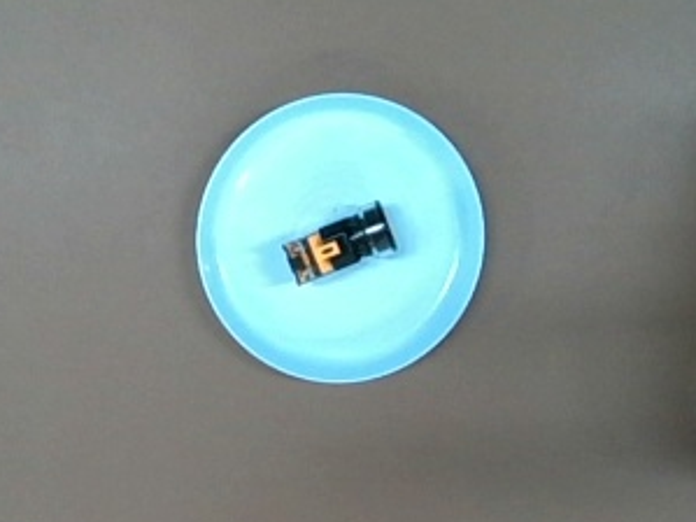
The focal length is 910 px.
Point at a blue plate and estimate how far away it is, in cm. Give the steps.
Position in the image: (334, 154)
Edge pixels: (196, 237), (483, 237)
Size in the image = 483 - 196 = 287 px
True size ~ 18.5 cm
Distance from the camera = focal length * true size / size in the image = 910 * 18.5 / 287 = 58.7 cm
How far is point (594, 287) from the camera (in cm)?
60.3
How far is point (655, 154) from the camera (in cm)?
58.6
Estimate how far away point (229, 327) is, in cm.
59.6
